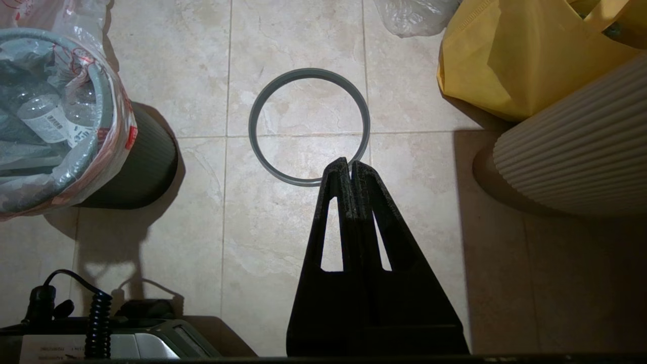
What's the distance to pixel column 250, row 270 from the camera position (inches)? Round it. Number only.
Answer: 26
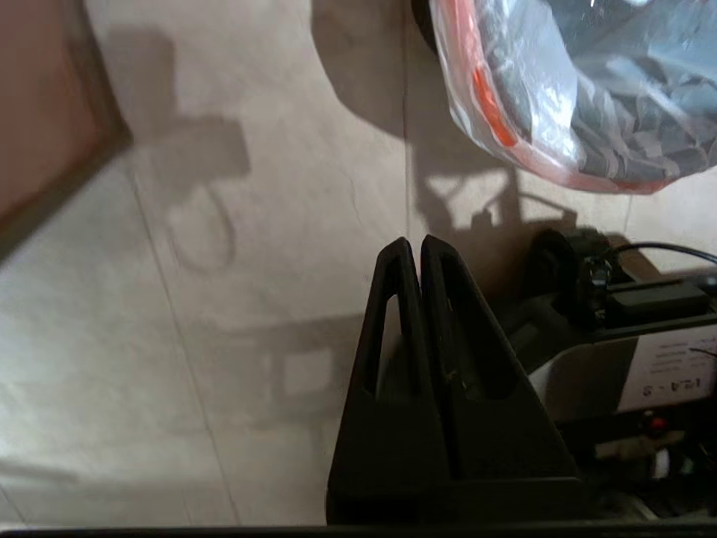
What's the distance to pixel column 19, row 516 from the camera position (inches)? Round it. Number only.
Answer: 30
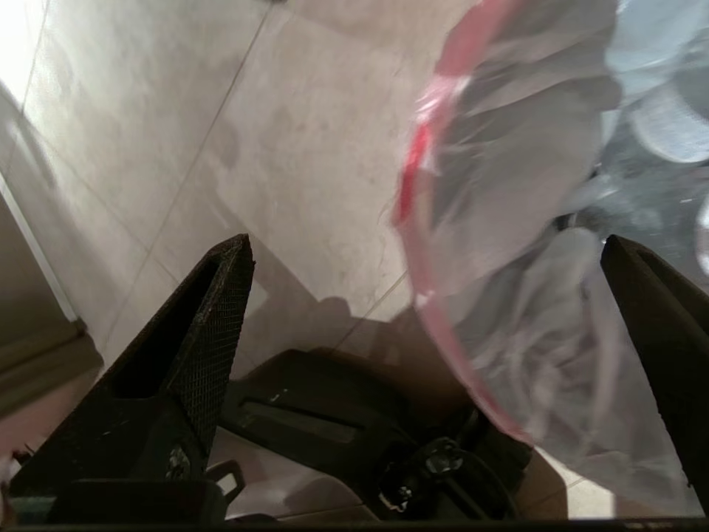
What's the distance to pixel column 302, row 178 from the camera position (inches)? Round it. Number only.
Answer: 22
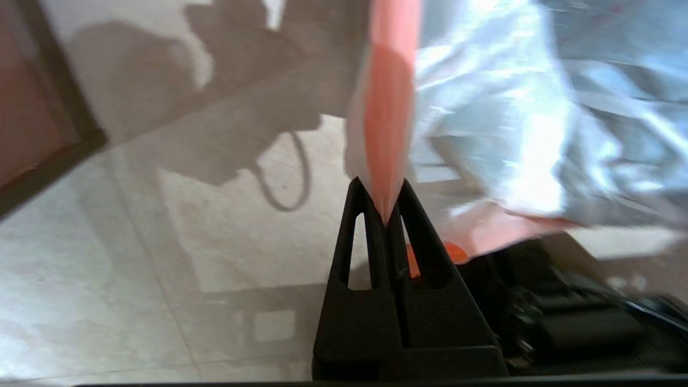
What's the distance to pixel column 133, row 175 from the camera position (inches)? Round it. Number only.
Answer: 18
